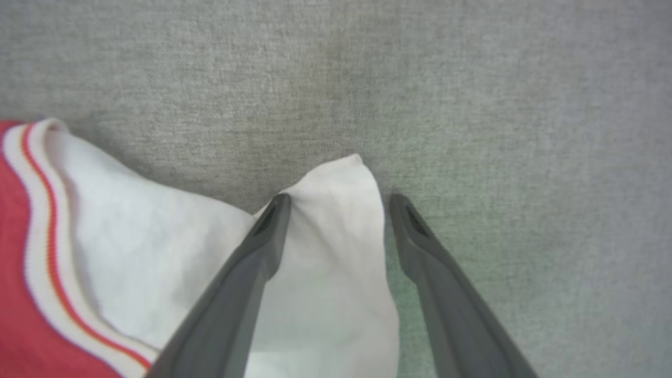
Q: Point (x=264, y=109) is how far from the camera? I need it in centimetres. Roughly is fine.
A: Point (x=264, y=109) sits about 11 cm away.
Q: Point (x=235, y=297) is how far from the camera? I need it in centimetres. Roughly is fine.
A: Point (x=235, y=297) sits about 7 cm away.
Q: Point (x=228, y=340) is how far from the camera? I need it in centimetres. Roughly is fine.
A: Point (x=228, y=340) sits about 6 cm away.
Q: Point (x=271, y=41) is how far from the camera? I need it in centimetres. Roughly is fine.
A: Point (x=271, y=41) sits about 10 cm away.
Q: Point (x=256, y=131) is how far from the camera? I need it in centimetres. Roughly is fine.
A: Point (x=256, y=131) sits about 11 cm away.
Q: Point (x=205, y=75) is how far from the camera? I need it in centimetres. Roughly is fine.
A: Point (x=205, y=75) sits about 11 cm away.
